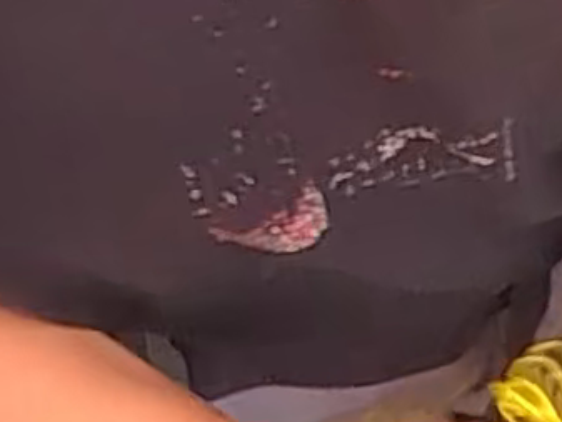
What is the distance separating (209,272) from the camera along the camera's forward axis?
0.460m

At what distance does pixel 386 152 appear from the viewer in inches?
15.84

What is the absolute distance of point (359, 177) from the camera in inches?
16.33

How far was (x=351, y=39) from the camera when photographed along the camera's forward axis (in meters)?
0.326

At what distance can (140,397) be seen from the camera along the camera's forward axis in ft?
1.505

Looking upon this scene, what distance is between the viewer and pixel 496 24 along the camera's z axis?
33.1cm

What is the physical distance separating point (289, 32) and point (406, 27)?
0.113 ft

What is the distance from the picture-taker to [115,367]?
460 mm

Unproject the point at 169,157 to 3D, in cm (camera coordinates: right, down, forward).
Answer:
(-3.3, -1.6, 35.1)

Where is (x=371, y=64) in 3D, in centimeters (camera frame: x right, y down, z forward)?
(2.7, -4.4, 33.9)

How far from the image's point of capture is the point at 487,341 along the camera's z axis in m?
0.688

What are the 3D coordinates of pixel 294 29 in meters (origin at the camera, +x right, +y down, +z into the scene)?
(0.004, -0.050, 0.316)

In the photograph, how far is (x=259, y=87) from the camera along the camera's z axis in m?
0.335
